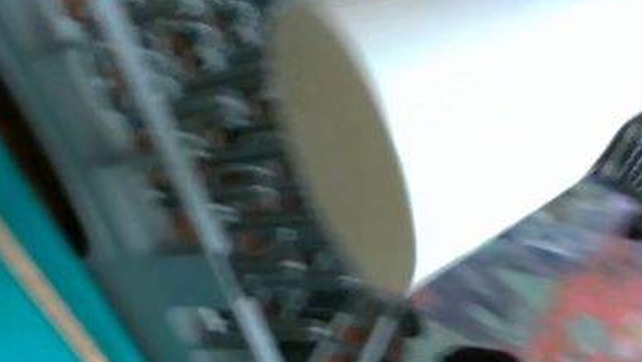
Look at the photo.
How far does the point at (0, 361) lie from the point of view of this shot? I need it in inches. The point at (0, 361) appears at a camera distance of 9.9 inches.
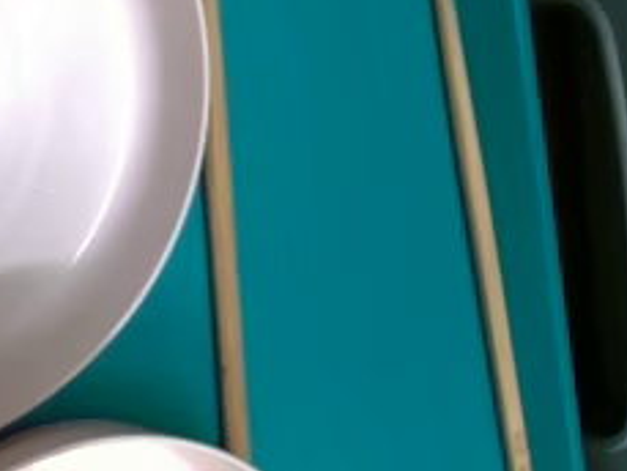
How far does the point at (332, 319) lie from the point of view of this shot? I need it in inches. The point at (332, 319) appears at a camera distance of 11.0 inches.
